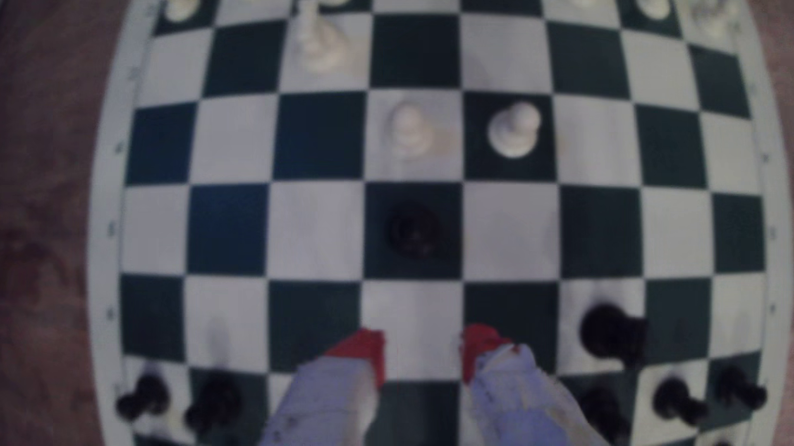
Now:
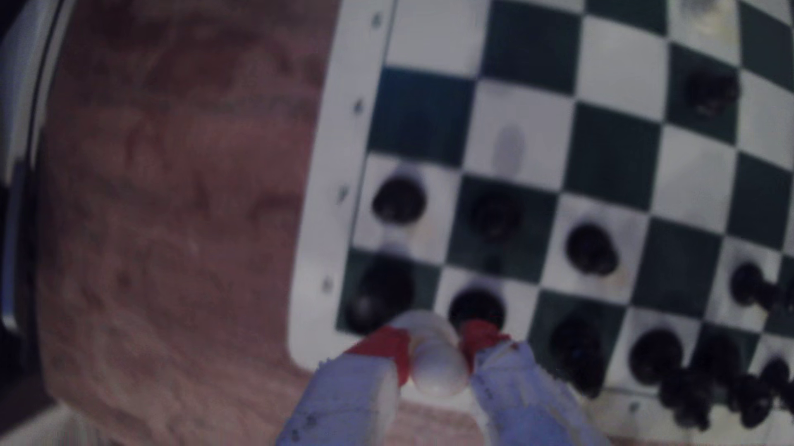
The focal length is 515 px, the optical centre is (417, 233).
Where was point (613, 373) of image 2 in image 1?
out of view
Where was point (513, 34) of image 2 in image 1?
[206, 215]
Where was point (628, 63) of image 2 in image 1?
[314, 214]
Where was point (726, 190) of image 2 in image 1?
[452, 316]
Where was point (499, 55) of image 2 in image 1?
[197, 239]
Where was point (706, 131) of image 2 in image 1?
[413, 260]
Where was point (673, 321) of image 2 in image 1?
out of view
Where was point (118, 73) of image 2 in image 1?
out of view
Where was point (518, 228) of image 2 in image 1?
[239, 394]
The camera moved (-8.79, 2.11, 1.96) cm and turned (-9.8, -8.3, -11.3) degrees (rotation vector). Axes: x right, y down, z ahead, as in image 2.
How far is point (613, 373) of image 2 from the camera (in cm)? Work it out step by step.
In image 1: out of view, so can't triangulate
Depth ≈ 18.4 cm
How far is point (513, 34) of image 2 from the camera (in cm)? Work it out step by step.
In image 1: (206, 215)
Lens distortion: too large to triangulate
Depth ≈ 17.8 cm
